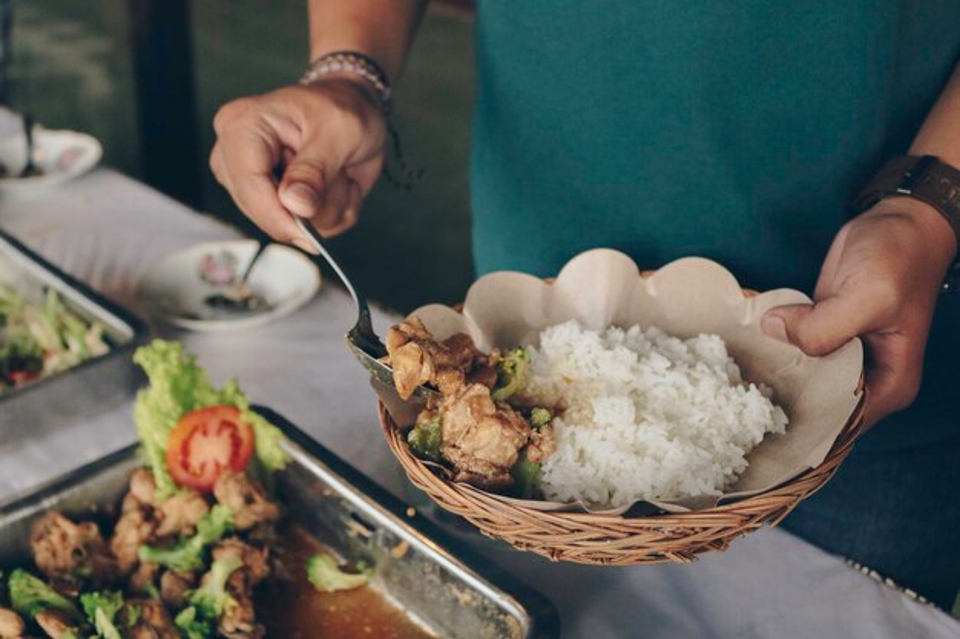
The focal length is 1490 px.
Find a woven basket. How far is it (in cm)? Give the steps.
Pixel: (618, 530)
Edges: (420, 489), (835, 471)
Apparent size = sqrt((835 - 420)^2 + (489 - 471)^2) = 415 px
Real size: about 19.5 cm
Depth = focal length * real size / apparent size = 1490 * 19.5 / 415 = 70.0 cm
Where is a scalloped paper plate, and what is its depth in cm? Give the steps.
Pixel: (683, 317)
Edges: (420, 308), (858, 400)
Apparent size = sqrt((858 - 420)^2 + (400 - 308)^2) = 448 px
Real size: about 25.4 cm
Depth = focal length * real size / apparent size = 1490 * 25.4 / 448 = 84.5 cm
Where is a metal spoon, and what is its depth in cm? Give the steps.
Pixel: (364, 325)
Edges: (296, 216), (417, 396)
Apparent size = sqrt((417 - 296)^2 + (396 - 216)^2) = 217 px
Real size: about 11.6 cm
Depth = focal length * real size / apparent size = 1490 * 11.6 / 217 = 79.6 cm
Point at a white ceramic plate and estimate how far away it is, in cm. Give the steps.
Pixel: (224, 261)
Edges: (137, 291), (319, 276)
Apparent size = sqrt((319 - 137)^2 + (291 - 276)^2) = 183 px
Real size: about 13.7 cm
Depth = focal length * real size / apparent size = 1490 * 13.7 / 183 = 111.5 cm
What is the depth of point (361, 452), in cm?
94.6
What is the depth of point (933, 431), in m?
0.93
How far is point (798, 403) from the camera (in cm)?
80.9
